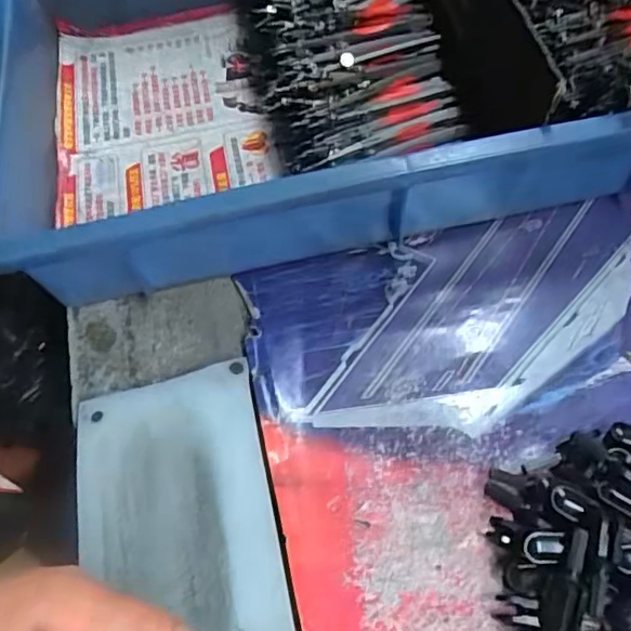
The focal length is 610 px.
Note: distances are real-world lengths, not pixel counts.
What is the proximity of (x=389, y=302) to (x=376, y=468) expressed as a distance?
9.7 cm

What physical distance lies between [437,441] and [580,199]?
0.590 feet

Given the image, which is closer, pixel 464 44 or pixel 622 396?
pixel 622 396

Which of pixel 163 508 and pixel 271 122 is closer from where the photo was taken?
pixel 163 508

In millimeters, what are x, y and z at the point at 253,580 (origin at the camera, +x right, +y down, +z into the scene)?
(-28, 122, 282)

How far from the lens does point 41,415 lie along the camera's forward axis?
52.5 cm

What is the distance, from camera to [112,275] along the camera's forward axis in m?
0.319

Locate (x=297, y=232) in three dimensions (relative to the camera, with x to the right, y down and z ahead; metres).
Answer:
(-0.010, -0.047, 0.342)

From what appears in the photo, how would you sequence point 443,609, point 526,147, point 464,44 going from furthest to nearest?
point 464,44 → point 526,147 → point 443,609

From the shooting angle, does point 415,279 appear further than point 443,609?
Yes

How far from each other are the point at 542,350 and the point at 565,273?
53 mm

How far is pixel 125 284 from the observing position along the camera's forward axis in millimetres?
337

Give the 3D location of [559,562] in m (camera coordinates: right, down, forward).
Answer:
(0.105, 0.106, 0.264)

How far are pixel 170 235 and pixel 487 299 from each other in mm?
181

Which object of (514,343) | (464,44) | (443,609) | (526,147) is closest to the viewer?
(443,609)

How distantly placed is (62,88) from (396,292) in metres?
0.305

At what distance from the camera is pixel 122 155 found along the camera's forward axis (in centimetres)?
42.0

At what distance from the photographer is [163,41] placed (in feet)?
1.557

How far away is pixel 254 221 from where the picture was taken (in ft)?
1.035

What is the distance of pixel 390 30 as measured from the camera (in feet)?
1.263

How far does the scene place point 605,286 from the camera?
35.0cm

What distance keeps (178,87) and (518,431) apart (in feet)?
1.119

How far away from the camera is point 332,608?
27.8 cm
